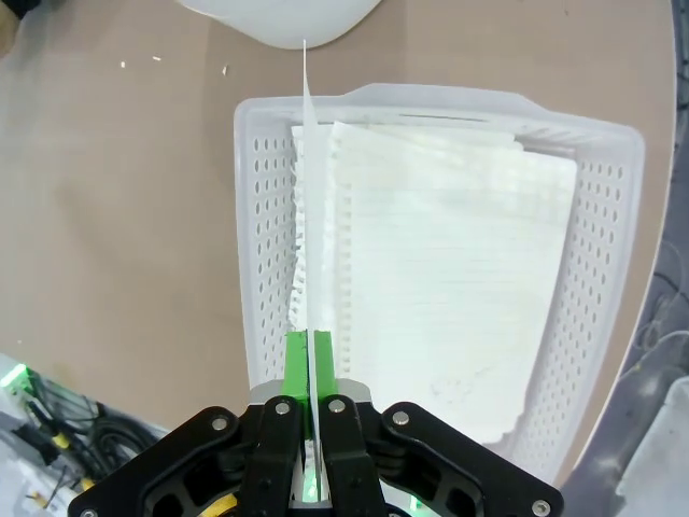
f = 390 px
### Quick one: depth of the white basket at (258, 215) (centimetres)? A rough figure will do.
Roughly 22 centimetres from the viewpoint.

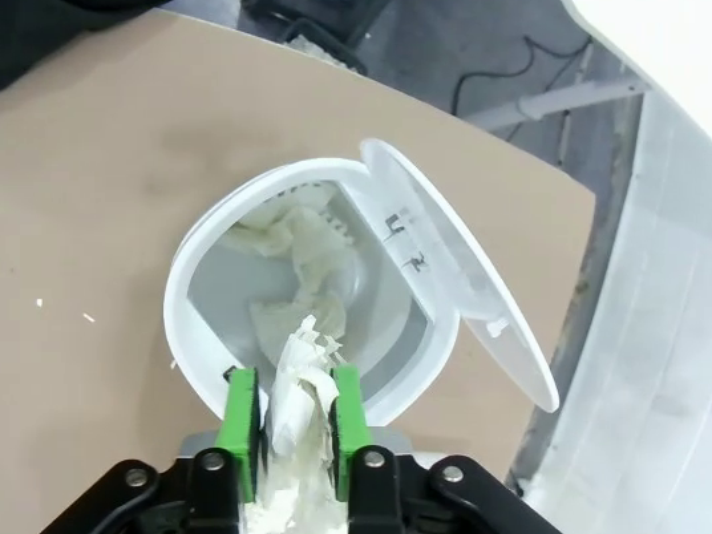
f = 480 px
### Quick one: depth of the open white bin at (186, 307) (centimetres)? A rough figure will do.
Roughly 20 centimetres from the viewpoint.

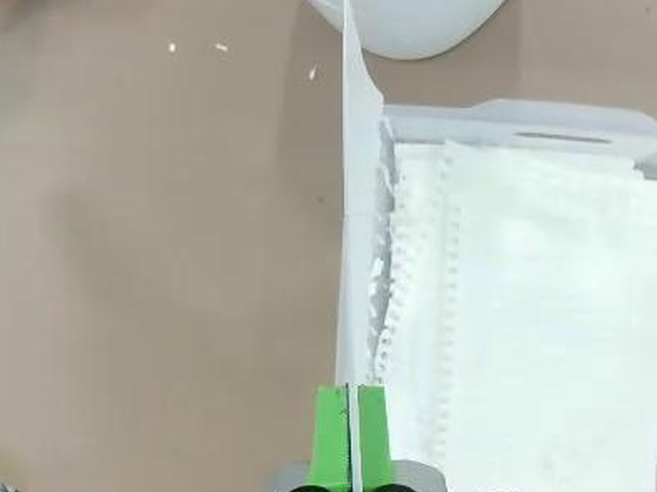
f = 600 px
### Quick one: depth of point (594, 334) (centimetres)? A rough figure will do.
Roughly 33 centimetres from the viewpoint.

